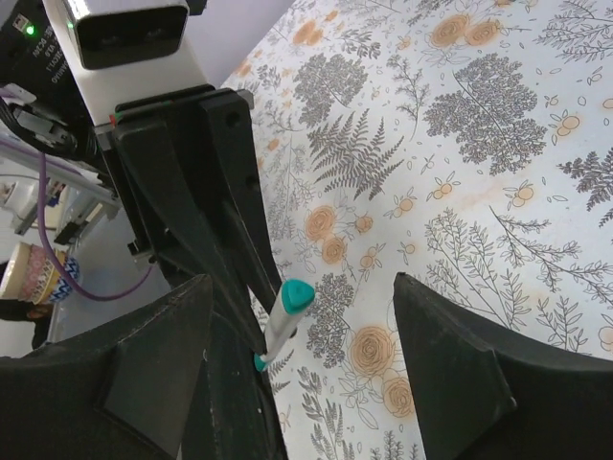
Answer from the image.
Straight-line distance, pixel [160, 40] to pixel [125, 140]?
a) 334 mm
b) 88 mm
c) 171 mm
d) 45 mm
d) 45 mm
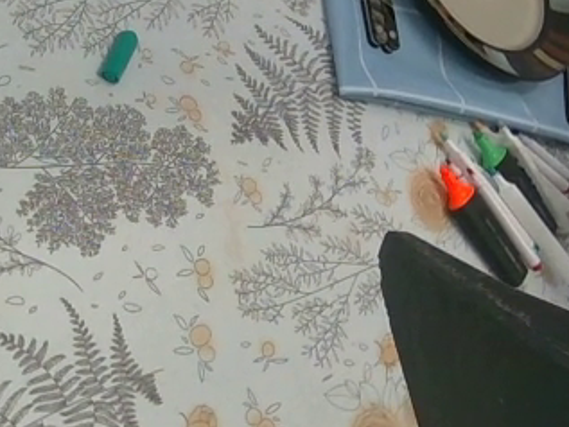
Straight-line distance, pixel [322, 257] to pixel [201, 390]?
a) 115 mm
b) 234 mm
a) 115 mm
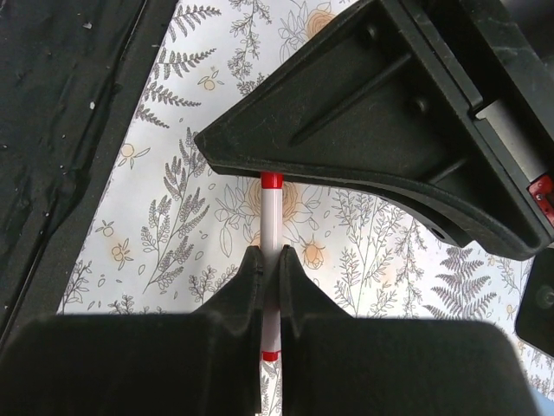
Straight-line distance, pixel [486, 124] to pixel [520, 234]?
a) 89 mm
b) 58 mm
c) 25 mm
d) 38 mm
d) 38 mm
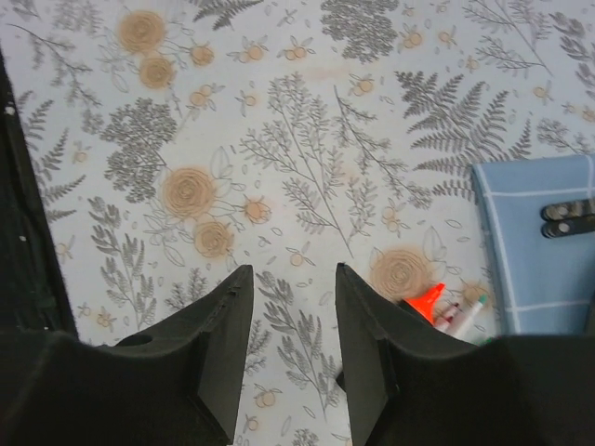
Straight-line distance, pixel [20, 84] to pixel [477, 181]?
a) 370 mm
b) 812 mm
c) 548 mm
a) 370 mm
